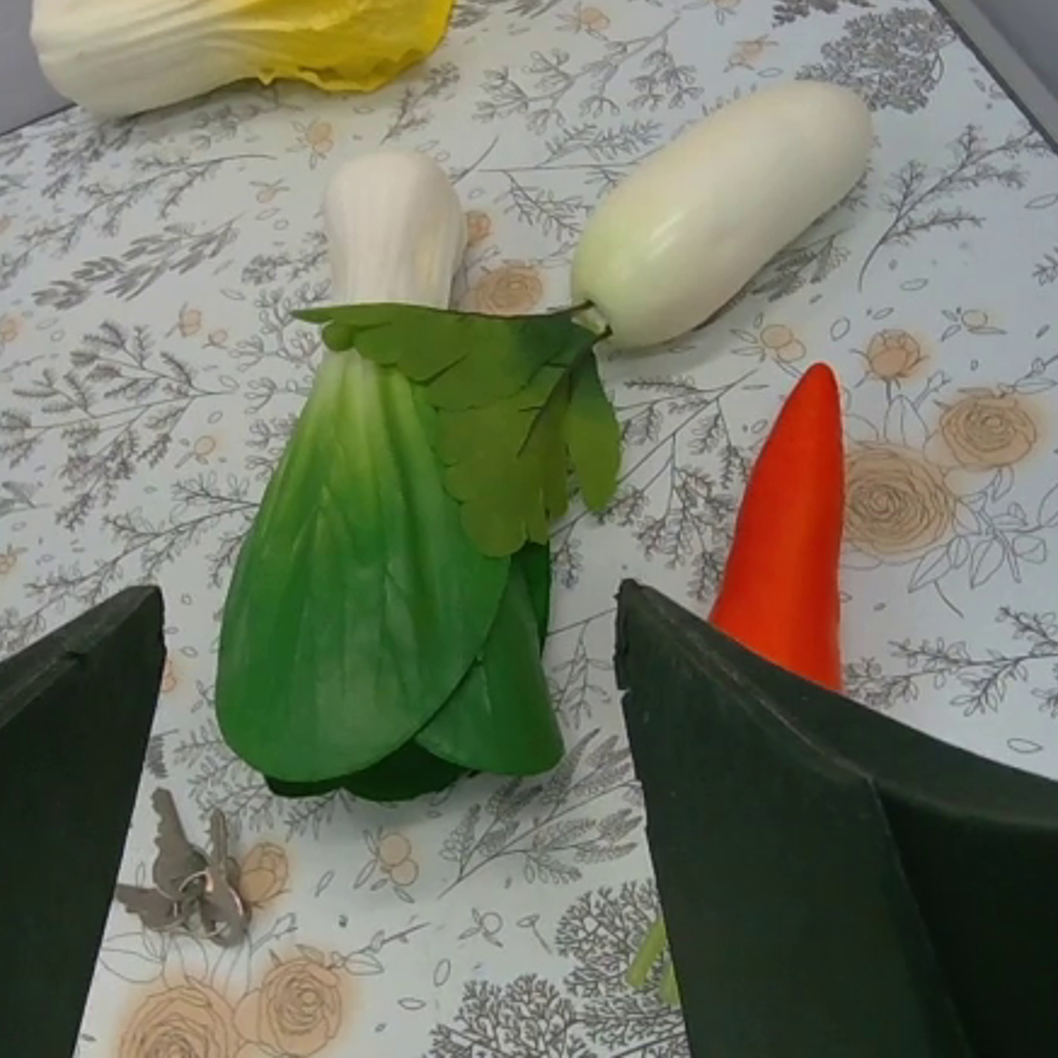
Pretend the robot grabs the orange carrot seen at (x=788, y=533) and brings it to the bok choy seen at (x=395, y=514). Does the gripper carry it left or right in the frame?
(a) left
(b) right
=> (a)
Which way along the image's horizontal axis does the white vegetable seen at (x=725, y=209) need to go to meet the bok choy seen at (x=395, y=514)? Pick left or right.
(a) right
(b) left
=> (b)
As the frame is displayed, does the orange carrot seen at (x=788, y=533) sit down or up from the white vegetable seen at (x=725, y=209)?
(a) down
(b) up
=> (a)
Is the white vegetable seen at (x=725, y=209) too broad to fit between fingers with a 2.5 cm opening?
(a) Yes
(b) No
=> (a)
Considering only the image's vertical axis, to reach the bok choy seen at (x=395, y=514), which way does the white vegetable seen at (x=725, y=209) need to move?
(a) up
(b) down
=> (b)
